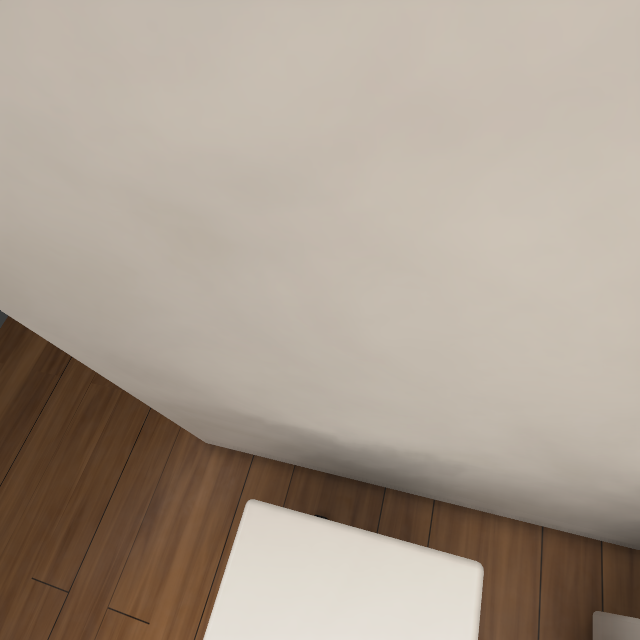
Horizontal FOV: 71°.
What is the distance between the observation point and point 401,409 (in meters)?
0.599

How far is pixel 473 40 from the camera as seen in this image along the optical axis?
0.176m

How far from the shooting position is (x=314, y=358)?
1.702ft

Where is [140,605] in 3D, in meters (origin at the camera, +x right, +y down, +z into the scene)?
(-0.470, 0.748, 1.178)

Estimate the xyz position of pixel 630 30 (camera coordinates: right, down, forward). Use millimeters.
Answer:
(110, -103, 160)

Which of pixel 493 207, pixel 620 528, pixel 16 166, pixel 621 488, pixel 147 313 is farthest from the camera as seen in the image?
pixel 620 528

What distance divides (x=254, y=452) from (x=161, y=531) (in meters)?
0.337

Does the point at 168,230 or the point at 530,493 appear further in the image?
the point at 530,493

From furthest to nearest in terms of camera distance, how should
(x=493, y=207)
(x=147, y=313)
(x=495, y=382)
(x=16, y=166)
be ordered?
(x=147, y=313)
(x=495, y=382)
(x=16, y=166)
(x=493, y=207)

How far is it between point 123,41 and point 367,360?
1.154 feet

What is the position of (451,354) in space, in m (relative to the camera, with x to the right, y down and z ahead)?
(0.123, 0.032, 0.419)

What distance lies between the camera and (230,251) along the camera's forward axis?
14.23 inches

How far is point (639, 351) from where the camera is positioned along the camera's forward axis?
0.335 meters

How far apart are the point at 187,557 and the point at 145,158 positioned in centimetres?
121.4

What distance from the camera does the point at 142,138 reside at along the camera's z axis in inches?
10.77

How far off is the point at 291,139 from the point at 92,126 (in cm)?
13.0

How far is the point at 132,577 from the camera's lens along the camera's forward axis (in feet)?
3.987

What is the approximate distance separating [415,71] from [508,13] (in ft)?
0.132

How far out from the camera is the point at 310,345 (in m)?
0.488

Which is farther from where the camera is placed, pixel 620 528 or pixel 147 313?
pixel 620 528

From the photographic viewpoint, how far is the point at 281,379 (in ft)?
2.036

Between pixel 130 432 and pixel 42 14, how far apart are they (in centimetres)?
139.2

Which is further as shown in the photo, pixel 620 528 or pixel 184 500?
pixel 184 500
